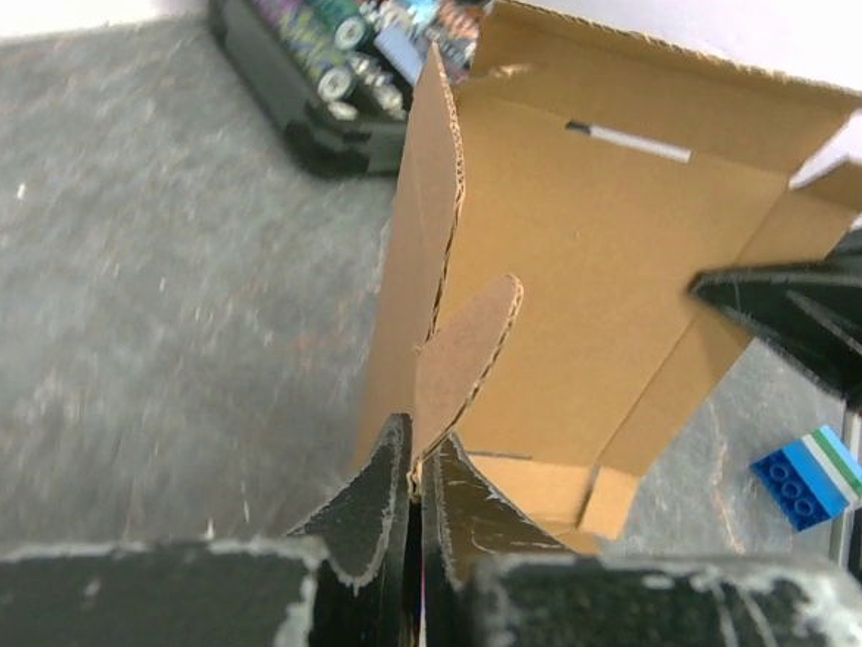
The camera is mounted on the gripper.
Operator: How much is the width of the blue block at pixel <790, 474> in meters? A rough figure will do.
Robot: 0.04
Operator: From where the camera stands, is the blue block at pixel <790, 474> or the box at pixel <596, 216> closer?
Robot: box
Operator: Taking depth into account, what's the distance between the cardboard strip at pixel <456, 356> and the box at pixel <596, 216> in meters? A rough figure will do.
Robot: 0.17
